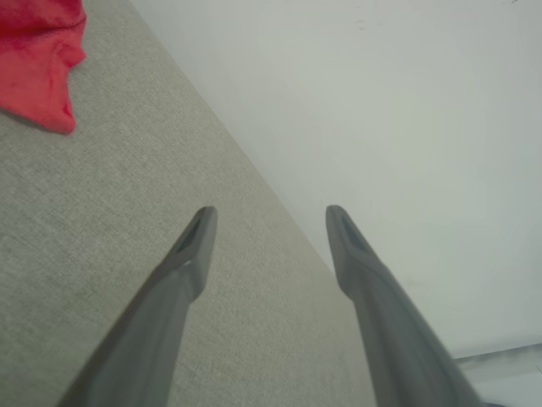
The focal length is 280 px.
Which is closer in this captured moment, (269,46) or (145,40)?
(145,40)

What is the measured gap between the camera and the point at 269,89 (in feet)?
1.875

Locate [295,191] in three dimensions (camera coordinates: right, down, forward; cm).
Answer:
(6.4, -3.3, 71.2)

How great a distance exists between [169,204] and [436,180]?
634 millimetres

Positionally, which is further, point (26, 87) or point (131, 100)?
point (131, 100)

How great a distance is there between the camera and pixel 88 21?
252 mm

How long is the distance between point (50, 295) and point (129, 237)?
0.060 meters

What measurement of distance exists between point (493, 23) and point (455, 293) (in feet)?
2.534

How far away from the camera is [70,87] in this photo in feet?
0.678

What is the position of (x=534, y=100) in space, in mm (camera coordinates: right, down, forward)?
(538, -210, 513)

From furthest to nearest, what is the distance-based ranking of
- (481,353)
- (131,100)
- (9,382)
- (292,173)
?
(481,353)
(292,173)
(131,100)
(9,382)

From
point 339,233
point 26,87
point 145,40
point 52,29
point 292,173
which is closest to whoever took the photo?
point 339,233

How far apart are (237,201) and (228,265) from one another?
0.300 ft

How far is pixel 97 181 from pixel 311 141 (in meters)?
0.497

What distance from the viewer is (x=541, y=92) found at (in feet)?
1.650

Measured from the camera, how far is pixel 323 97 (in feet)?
1.862

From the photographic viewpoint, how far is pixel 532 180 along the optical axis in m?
0.612

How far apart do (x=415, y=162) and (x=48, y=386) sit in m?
0.690

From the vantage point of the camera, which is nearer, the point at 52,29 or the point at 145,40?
the point at 52,29

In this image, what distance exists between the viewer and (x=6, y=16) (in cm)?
15.6

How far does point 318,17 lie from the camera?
48.6 centimetres

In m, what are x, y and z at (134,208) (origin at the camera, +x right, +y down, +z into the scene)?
(-0.104, 0.004, 0.214)

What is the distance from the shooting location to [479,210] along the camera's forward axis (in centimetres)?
67.8
